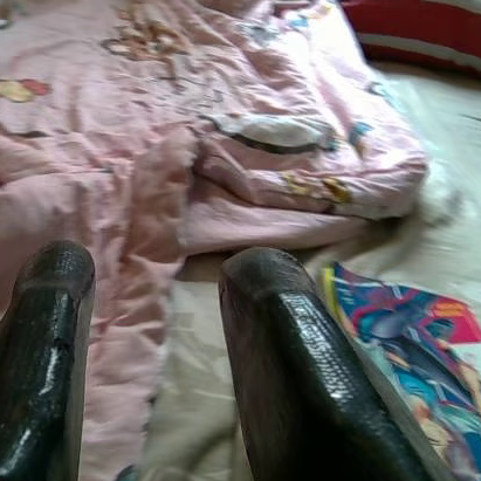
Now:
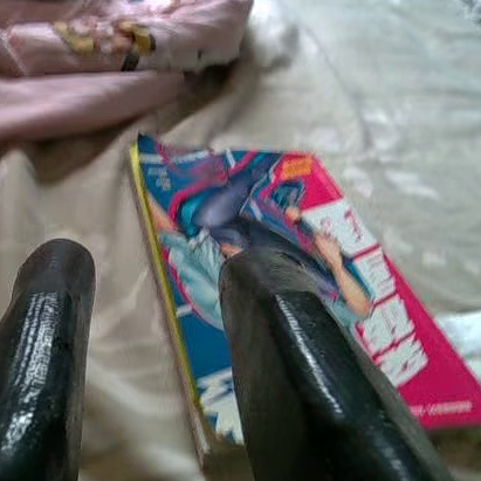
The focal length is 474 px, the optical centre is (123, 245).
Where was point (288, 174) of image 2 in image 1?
[442, 313]
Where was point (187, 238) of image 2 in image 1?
[364, 342]
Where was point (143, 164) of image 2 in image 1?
[334, 282]
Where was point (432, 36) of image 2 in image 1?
out of view
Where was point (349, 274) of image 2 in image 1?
out of view
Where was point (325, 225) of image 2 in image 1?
[469, 358]
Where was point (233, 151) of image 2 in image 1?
[399, 286]
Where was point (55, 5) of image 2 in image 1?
[279, 155]
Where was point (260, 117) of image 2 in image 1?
[421, 263]
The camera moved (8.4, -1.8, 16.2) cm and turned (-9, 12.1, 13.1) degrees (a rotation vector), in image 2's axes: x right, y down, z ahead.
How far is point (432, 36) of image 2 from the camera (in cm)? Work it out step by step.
Match in image 1: out of view, so can't triangulate
Depth ~ 58.2 cm
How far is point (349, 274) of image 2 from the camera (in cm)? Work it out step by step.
Match in image 1: out of view, so can't triangulate
Depth ~ 27.3 cm
